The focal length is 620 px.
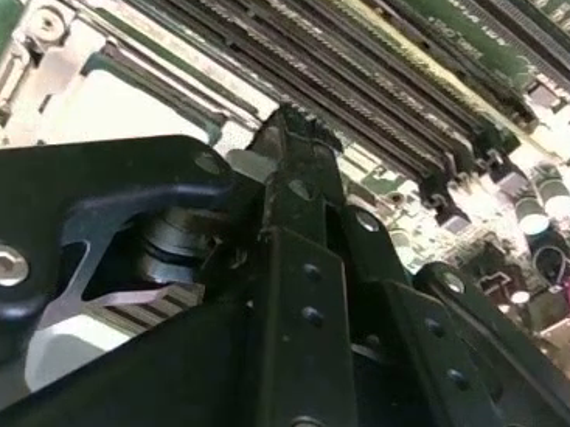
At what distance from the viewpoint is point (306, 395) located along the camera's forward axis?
7.0cm

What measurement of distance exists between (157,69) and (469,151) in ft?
0.296

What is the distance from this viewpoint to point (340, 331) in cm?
8.3

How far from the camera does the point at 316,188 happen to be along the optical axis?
125 mm

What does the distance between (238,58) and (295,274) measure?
3.50 inches

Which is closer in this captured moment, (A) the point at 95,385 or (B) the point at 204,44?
(A) the point at 95,385

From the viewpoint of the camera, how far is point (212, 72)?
16.7 centimetres

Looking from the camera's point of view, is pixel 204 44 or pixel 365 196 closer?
pixel 204 44

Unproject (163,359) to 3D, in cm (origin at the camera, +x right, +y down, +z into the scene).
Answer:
(-1.4, 1.7, 7.4)

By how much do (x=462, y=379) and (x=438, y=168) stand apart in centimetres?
10.5

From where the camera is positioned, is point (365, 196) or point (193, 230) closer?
point (193, 230)

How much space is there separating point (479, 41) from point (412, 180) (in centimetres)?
4.8

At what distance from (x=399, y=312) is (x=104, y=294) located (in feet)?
0.157

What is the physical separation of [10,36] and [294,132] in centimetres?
8.6

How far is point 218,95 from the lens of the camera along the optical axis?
0.560ft

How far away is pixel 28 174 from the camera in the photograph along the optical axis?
0.274 ft

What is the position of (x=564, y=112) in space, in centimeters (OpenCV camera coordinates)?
(7.6, -2.7, 16.9)

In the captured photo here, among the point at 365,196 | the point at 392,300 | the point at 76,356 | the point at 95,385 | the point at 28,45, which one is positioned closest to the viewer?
the point at 95,385

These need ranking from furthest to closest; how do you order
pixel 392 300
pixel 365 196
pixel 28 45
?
pixel 365 196
pixel 28 45
pixel 392 300

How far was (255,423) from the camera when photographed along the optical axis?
0.064 meters

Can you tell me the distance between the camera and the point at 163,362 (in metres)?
0.073

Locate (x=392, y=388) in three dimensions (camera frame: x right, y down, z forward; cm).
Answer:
(1.5, 2.4, 8.8)

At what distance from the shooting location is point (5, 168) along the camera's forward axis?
0.268 feet
